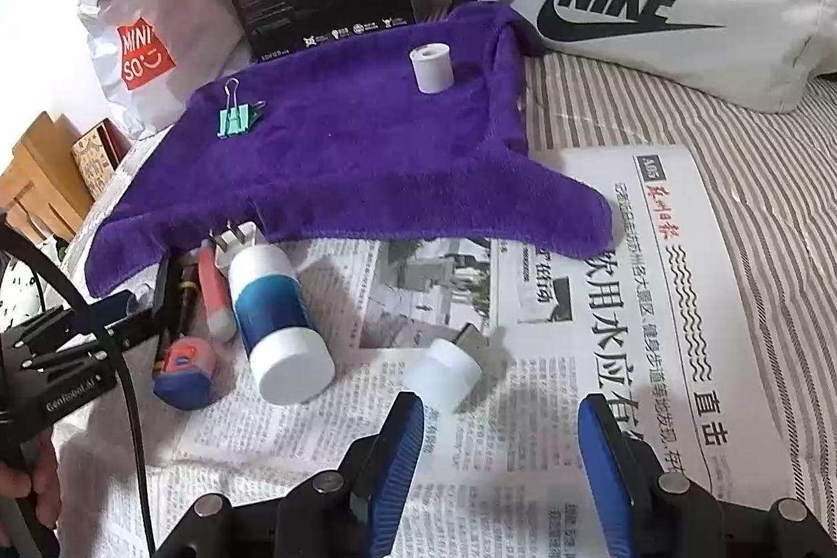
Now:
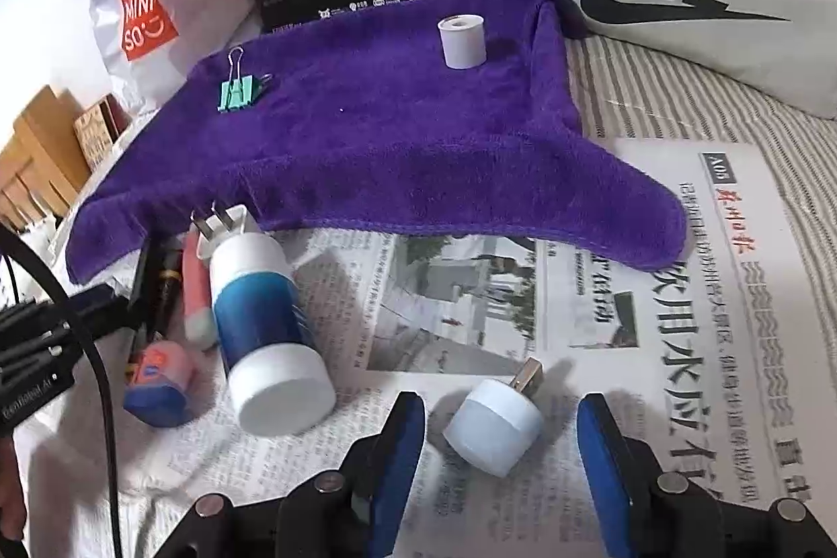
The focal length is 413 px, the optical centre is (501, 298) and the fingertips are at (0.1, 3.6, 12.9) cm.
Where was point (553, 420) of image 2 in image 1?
[501, 378]
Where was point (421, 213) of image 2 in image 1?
[399, 222]
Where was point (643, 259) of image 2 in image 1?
[578, 250]
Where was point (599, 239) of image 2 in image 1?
[541, 236]
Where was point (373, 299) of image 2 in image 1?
[362, 293]
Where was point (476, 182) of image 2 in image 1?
[441, 196]
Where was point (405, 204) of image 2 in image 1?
[385, 216]
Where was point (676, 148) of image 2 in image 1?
[613, 154]
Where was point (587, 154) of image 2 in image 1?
[527, 171]
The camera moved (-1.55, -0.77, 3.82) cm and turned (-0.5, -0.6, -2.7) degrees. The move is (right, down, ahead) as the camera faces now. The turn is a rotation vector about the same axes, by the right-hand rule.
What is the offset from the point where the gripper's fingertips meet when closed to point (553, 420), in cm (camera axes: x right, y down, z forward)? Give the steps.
Match in image 1: (501, 378)
Lens distortion: small
With the camera's turn undone = (501, 378) rotated by (0.5, 0.6, 2.7) degrees = (502, 374)
Parallax in x = 502 - 553 = -51 px
Pixels from centre = 502 - 501 = 1 px
Depth = (focal length × move right - pixels from centre × move ahead) / parallax = (413 × (-1.55) - 1 × 3.82) / (-51) = (-640.15 - 3.82) / (-51) = -643.97 / (-51) = 12.6 cm
Right of the camera ≈ 1.7 cm
Down from the camera ≈ 3.9 cm
Offset = (right, down, depth) - fingertips = (1.7, 3.9, 12.6) - (0.1, 3.6, 12.9) = (1.6, 0.3, -0.3) cm
Would the fingertips close on that exact spot? yes
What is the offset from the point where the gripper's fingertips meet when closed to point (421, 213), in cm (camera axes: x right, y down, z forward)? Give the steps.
Match in image 1: (399, 222)
Lens distortion: too large to triangulate
Estimated depth ≈ 16.5 cm
Right of the camera = (x - centre x) × depth / focal length = (421 - 501) × 16.5 / 413 = -3.2 cm
Down from the camera = (y - centre y) × depth / focal length = (213 - 298) × 16.5 / 413 = -3.4 cm
Offset = (right, down, depth) - fingertips = (-3.2, -3.4, 16.5) - (0.1, 3.6, 12.9) = (-3.3, -7.0, 3.6) cm
Would the fingertips close on that exact spot? no
